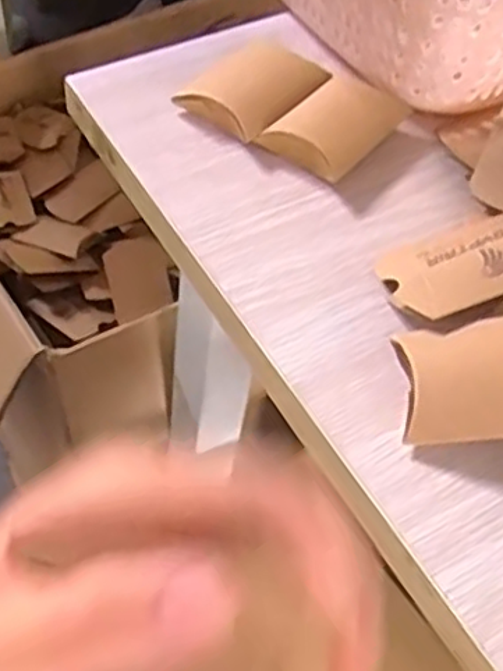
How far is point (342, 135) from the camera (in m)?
0.433
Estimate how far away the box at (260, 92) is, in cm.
45.9
